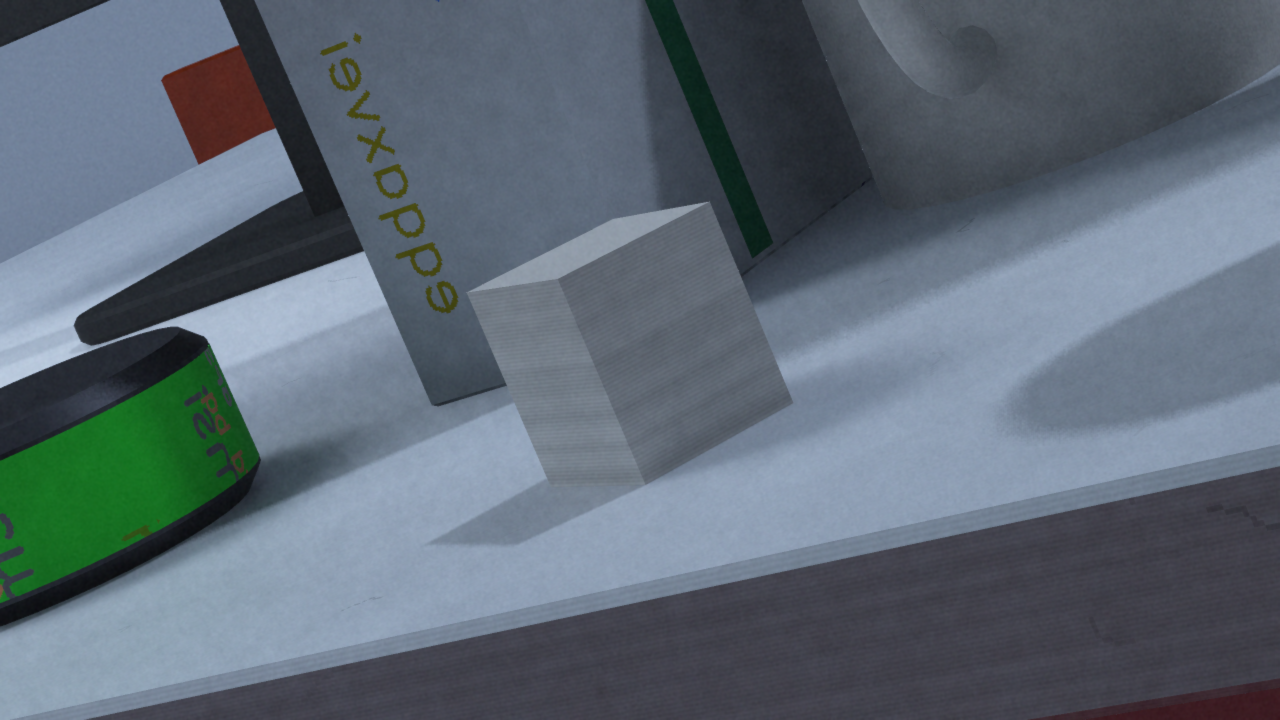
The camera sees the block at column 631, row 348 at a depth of 483 mm.
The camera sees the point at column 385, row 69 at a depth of 611 mm.
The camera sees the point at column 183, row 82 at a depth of 3804 mm.
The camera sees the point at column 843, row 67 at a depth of 630 mm.
